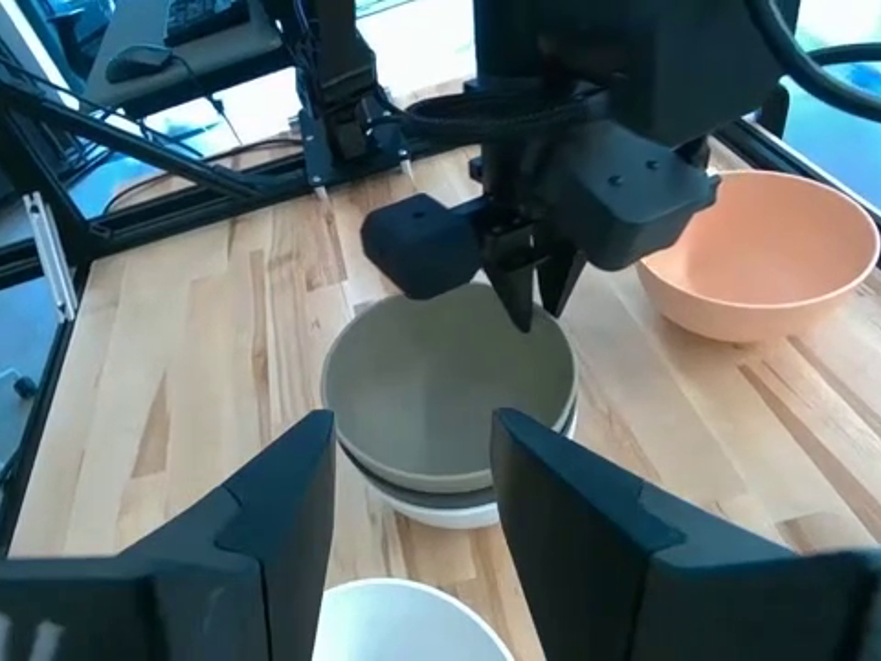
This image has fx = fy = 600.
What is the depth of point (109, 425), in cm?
55.4
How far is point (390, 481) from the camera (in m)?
0.323
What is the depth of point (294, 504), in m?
0.070
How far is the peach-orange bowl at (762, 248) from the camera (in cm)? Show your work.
Real size ≈ 14.5 cm
Opposite edges: (696, 334), (826, 186)
Size in pixels = √((826 - 696)² + (334 - 186)²) = 197 px
Distance from the camera = focal length · real size / size in pixels = 600 · 14.5 / 197 = 44.2 cm
